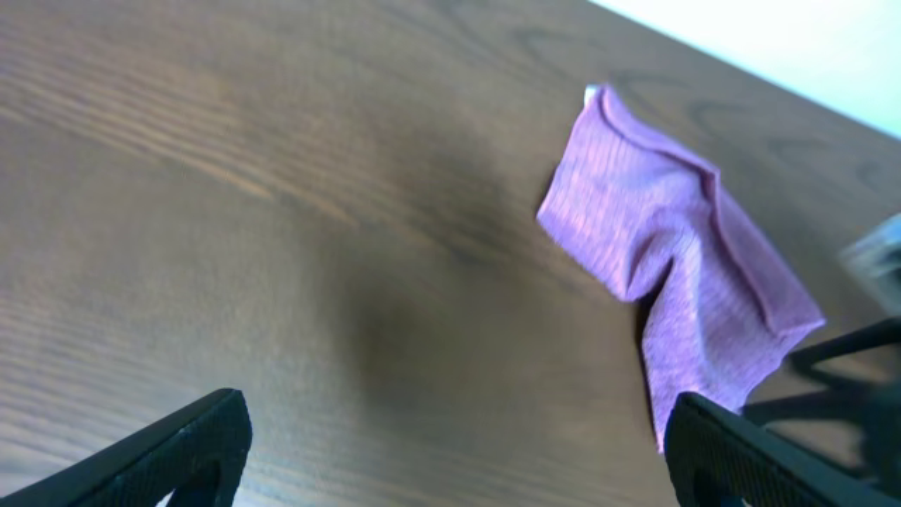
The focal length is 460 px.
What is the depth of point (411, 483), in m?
0.279
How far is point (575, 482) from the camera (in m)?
0.309
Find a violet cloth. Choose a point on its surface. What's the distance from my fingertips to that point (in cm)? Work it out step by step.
Where the fingertips would meet: at (449, 415), depth ≈ 9.5 cm
Violet cloth: at (639, 213), depth ≈ 39.8 cm
Forward = object depth - fingertip depth = 39.8 - 9.5 = 30.3 cm
Right of the fingertips ≈ 16.3 cm
Down from the fingertips ≈ -6.9 cm
Total distance = √(forward² + right² + down²) = √(30.3² + 16.3² + (-6.9)²) = 35.1 cm
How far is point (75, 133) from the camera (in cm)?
29.3
